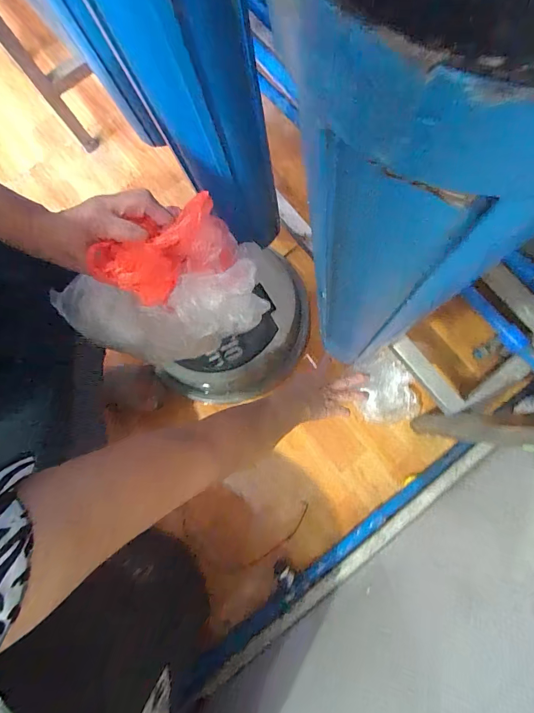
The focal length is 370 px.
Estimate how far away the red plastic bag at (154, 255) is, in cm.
36.6
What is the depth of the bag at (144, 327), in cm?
43.9
